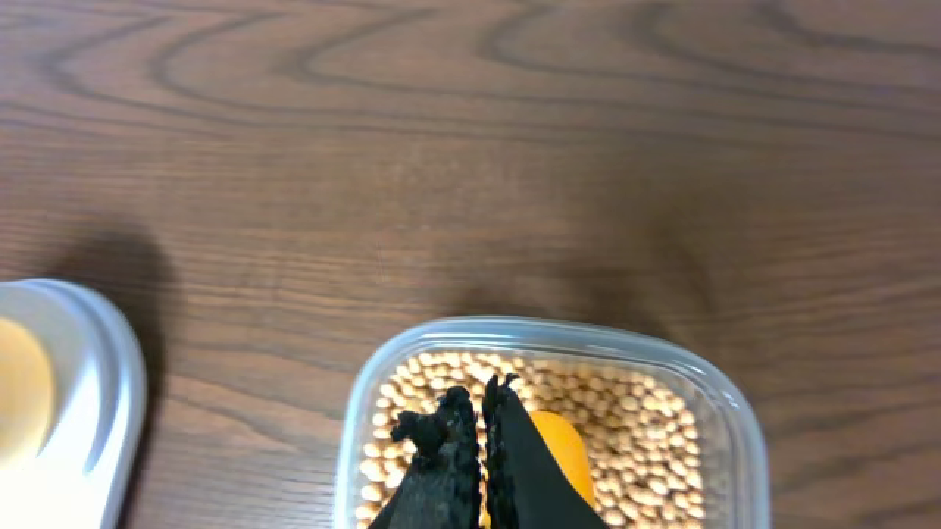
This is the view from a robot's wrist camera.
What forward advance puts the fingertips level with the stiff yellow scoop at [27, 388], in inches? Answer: Roughly 4.5 in.
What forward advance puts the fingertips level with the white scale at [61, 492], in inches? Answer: Roughly 4.0 in.
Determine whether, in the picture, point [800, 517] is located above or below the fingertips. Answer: In the picture, point [800, 517] is below the fingertips.
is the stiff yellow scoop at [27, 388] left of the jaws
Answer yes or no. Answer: yes
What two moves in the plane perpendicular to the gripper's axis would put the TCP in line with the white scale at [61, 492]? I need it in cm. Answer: Aligning the claw with the white scale at [61, 492] in the gripper frame takes 21.3 cm to the left and 14.2 cm down.
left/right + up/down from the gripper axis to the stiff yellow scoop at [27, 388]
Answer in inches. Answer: Shift 8.6 in to the left and 3.3 in down.
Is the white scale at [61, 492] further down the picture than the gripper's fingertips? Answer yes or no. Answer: Yes.
